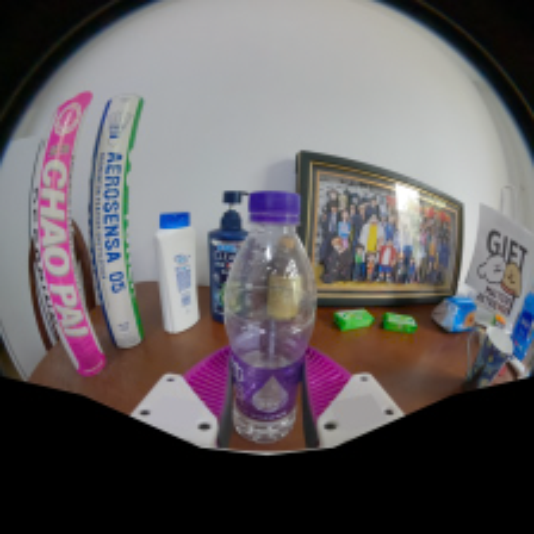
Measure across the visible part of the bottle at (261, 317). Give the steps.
True size ≈ 4.7 cm
Edge pixels: (225, 317), (313, 317)
Size in the image = 313 - 225 = 88 px
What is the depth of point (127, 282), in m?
0.247
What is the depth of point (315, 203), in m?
0.432
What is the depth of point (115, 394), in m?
0.169
